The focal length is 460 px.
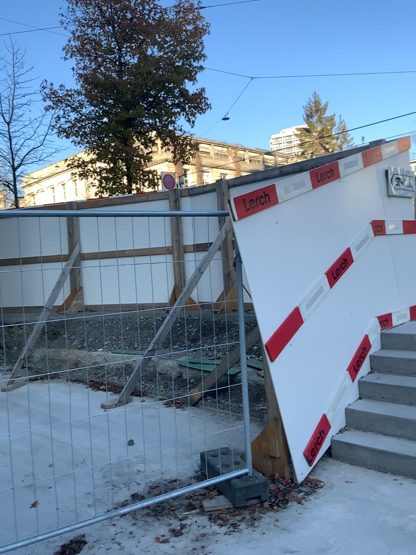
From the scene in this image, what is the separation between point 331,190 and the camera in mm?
4078

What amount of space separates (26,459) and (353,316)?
322cm

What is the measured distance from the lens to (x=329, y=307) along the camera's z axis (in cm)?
400

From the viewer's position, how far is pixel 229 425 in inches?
184

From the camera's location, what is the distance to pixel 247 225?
3.14 m

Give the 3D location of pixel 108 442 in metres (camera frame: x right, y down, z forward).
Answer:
(-0.94, 1.62, 4.39)

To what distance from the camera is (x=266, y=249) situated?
10.9 feet

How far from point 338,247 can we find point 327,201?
0.43 m

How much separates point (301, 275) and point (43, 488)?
2.58 m

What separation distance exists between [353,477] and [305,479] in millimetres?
370

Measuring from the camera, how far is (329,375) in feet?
13.0

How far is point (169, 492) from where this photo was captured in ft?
9.79

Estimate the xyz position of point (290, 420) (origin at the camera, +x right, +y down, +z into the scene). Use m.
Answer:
(0.62, 1.11, 3.44)

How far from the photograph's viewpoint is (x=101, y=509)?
3.19 meters

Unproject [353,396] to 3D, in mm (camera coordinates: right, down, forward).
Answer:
(1287, 1103, 4062)

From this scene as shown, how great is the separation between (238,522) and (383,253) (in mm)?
3024

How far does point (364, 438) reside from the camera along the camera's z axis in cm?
360

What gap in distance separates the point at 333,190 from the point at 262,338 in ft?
5.50
